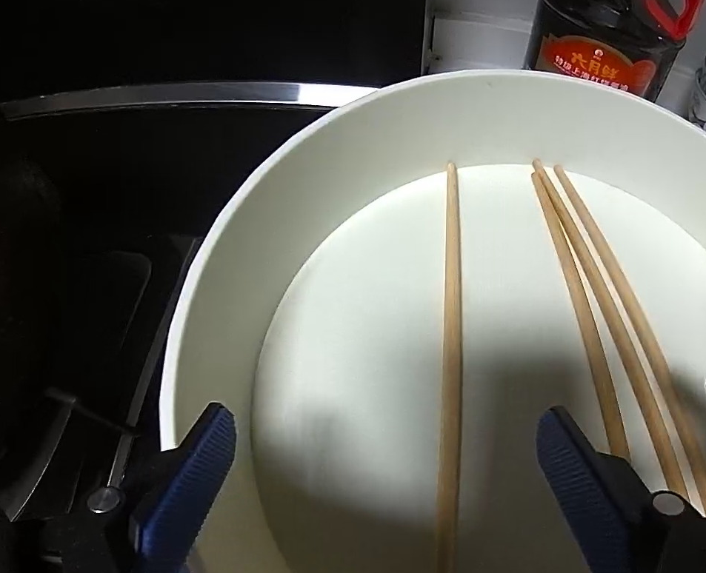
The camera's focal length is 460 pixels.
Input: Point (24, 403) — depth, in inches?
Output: around 5.4 inches
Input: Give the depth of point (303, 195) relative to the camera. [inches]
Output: around 7.4 inches
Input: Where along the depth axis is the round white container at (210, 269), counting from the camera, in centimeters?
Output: around 14.6 centimeters
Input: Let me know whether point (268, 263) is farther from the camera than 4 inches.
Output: yes
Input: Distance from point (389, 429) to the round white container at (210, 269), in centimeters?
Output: around 8.9 centimeters
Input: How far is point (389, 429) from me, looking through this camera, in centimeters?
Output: around 16.9 centimeters
